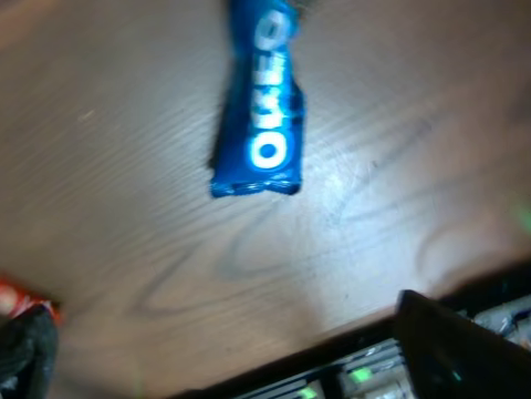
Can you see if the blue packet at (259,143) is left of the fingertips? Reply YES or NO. NO
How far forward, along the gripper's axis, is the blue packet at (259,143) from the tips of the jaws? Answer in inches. 4.7
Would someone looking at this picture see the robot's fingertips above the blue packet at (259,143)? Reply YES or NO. NO
